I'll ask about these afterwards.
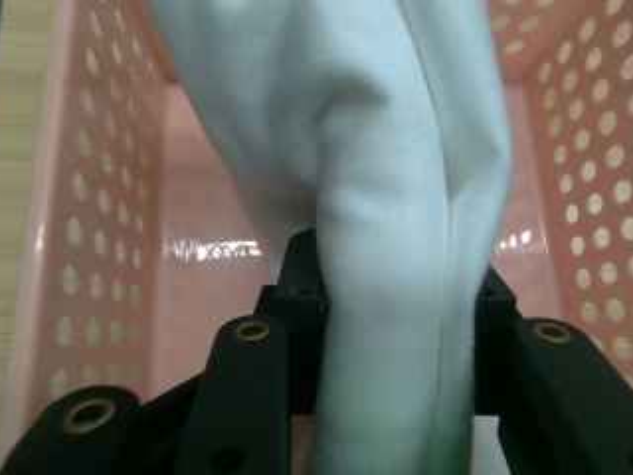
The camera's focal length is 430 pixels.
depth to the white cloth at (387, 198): 6.8 cm
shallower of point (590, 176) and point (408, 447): point (408, 447)
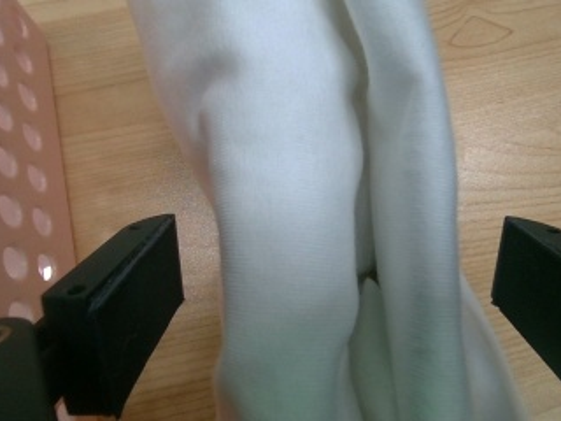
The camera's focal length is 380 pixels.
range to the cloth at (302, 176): 6.6 cm
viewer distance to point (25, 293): 10.8 cm
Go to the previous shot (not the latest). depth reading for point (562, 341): 6.8 cm
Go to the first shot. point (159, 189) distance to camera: 21.1 cm
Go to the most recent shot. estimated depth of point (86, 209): 15.1 cm
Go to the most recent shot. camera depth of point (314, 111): 7.0 cm
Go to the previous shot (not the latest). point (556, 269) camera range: 20.3 cm
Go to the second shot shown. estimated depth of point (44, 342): 6.4 cm
